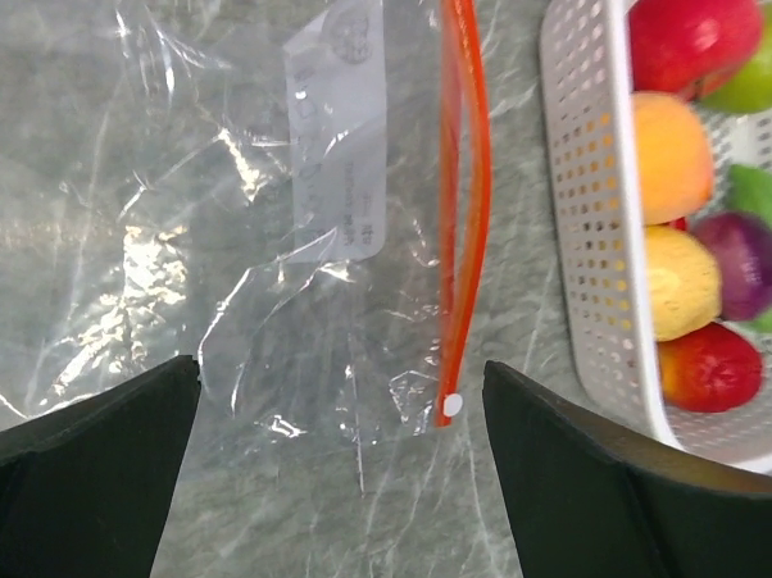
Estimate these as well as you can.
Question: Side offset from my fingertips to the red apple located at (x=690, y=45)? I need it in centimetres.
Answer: right 19.7

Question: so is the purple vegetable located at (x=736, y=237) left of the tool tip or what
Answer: Nope

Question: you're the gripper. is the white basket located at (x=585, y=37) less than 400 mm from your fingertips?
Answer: Yep

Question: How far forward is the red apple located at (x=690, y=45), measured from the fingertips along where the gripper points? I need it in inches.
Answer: 8.9

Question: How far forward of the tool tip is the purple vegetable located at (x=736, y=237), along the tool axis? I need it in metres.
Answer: 0.164

